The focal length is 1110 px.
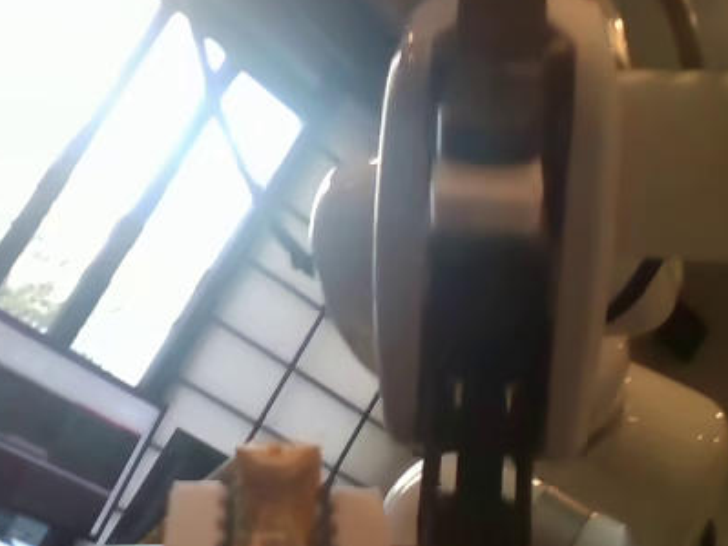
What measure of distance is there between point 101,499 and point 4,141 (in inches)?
40.97

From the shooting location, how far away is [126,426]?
236.8 cm

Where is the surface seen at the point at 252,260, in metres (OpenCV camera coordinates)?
(-0.316, -0.036, 3.146)

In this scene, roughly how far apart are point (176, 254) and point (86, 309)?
292 millimetres

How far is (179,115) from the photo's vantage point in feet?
9.999

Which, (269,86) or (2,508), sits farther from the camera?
(269,86)

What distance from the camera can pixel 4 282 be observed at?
9.475ft

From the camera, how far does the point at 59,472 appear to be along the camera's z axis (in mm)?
2269

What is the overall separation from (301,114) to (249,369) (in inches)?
29.17

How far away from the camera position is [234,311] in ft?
10.276

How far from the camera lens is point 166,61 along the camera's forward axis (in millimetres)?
3014

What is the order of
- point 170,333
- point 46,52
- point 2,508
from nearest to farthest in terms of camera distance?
point 2,508, point 46,52, point 170,333

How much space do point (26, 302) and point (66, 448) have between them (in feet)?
2.530

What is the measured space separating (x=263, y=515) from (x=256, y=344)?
120.14 inches

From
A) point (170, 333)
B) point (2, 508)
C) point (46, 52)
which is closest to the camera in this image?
point (2, 508)

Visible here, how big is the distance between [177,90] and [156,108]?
0.082 meters

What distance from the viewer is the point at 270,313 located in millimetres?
3175

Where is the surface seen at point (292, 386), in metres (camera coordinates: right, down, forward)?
(-0.206, 0.328, 3.221)

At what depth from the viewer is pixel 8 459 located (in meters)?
2.179

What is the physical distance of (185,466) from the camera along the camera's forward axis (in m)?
2.589

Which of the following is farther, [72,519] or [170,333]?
[170,333]

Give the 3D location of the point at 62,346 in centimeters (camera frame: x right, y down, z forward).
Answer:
(-61.2, 14.8, 223.5)
